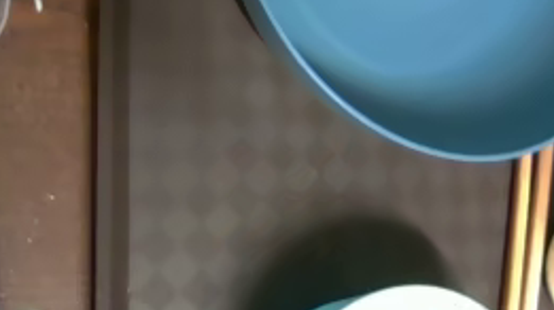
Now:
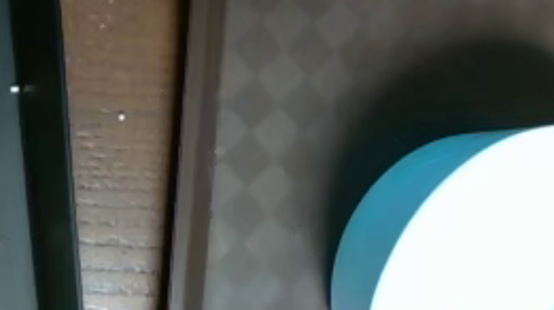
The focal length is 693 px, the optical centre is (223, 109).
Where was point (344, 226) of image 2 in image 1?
out of view
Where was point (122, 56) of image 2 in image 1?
[46, 263]
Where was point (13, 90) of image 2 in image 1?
out of view
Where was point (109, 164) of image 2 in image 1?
out of view
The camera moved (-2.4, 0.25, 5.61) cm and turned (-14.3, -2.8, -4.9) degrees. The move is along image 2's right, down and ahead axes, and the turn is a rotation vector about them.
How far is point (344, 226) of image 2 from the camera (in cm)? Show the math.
Same point in image 1: out of view, so can't triangulate
Estimated depth ≈ 23.2 cm
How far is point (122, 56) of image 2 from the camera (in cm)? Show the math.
Same point in image 1: (46, 263)
Lens distortion: small
Without the rotation = (46, 263) rotated by (14.3, 2.8, 4.9) degrees = (80, 73)
Disparity in x = 80 − 122 = -42 px
Pixels from centre = 80 − 223 = -143 px
Depth = (focal length × move right − pixels from centre × move ahead) ÷ disparity = (693 × (-2.4) − (-143) × 5.61) ÷ (-42) = (-1663.2 − (-802.23)) ÷ (-42) = -860.97 ÷ (-42) = 20.5 cm
